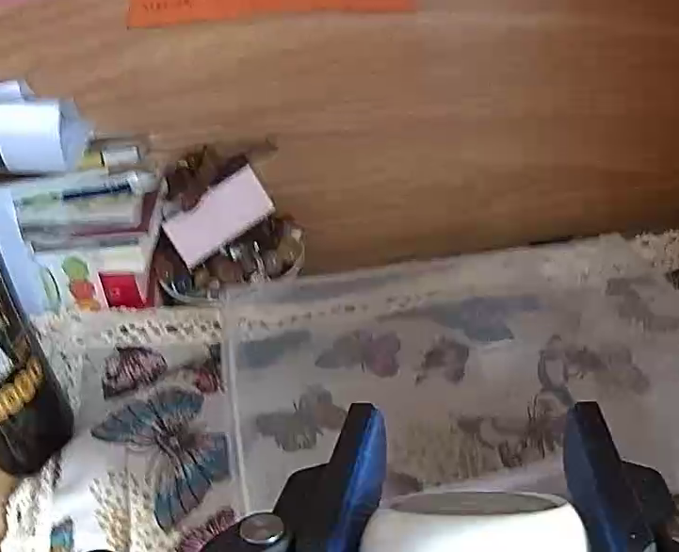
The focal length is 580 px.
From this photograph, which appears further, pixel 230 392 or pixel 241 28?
pixel 241 28

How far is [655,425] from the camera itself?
301 mm

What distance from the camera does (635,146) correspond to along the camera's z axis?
1.562 feet

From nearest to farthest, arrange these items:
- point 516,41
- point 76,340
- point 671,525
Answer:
point 671,525, point 76,340, point 516,41

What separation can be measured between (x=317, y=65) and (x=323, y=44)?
0.63 inches

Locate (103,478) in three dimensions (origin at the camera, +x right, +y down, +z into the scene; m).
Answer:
(-0.138, 0.110, 0.293)

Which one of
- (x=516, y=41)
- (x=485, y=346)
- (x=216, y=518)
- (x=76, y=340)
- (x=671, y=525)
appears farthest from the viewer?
(x=516, y=41)

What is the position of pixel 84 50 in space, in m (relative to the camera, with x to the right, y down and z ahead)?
(-0.191, -0.156, 0.366)

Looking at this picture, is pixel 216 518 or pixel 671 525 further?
pixel 216 518

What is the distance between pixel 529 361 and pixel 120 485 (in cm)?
26.5

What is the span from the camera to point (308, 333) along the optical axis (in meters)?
0.396

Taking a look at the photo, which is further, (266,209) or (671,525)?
(266,209)

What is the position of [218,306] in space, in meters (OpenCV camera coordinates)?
(-0.079, 0.019, 0.368)

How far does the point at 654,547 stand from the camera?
0.216 feet

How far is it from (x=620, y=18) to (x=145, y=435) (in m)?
0.466

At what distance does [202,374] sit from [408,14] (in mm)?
285

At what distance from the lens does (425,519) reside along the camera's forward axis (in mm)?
80

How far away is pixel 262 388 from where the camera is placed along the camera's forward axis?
35.4 centimetres

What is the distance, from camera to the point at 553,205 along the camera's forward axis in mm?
500

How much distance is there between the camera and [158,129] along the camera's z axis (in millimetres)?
408

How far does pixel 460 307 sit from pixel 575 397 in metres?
0.113

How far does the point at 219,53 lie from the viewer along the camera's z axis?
15.24 inches

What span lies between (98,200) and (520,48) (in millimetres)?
326
